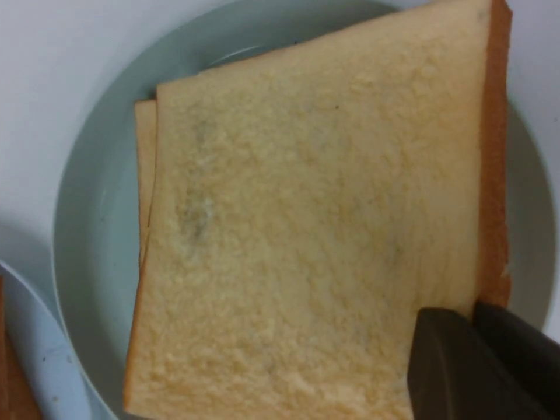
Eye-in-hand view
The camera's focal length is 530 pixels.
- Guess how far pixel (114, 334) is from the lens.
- 8.7 inches.
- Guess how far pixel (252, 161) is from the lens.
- 6.3 inches.
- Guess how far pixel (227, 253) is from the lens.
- 6.2 inches.
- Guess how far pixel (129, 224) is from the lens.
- 9.1 inches.
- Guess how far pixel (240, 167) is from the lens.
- 6.4 inches.
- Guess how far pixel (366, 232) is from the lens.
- 5.2 inches.
